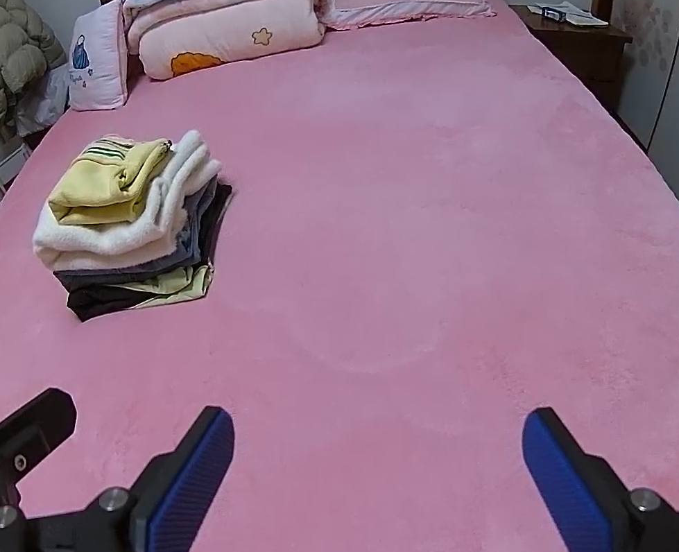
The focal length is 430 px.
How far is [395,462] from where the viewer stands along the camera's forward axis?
40.9 centimetres

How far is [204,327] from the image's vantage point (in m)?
0.577

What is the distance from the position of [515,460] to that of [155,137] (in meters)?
1.077

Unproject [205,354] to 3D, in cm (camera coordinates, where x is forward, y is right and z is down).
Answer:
(54.5, -18.1, 10.3)

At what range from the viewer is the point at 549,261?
55.5 centimetres

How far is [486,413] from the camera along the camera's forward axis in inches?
16.88

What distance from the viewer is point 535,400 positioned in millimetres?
426

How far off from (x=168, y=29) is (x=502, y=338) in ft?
4.410

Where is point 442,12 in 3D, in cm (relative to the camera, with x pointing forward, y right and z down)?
(128.2, 34.7, -95.6)

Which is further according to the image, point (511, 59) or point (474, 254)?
point (511, 59)

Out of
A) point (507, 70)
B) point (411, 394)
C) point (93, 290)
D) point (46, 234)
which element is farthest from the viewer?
point (507, 70)

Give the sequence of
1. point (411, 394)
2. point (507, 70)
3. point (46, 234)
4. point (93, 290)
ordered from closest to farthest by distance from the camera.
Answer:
point (411, 394)
point (46, 234)
point (93, 290)
point (507, 70)

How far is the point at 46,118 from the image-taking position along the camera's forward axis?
1523 millimetres

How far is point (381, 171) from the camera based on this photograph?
749mm

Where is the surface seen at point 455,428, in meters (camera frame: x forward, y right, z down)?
(0.424, 0.123, 0.165)

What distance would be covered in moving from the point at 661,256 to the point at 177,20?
4.738 ft

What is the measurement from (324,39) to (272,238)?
0.952m

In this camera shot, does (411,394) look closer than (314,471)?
No

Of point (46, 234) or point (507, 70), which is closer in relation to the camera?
point (46, 234)

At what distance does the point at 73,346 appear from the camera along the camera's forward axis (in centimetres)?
59.5

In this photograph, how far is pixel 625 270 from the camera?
0.519 meters

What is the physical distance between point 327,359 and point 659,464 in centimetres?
41.8

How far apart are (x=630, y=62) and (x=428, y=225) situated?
5.572ft
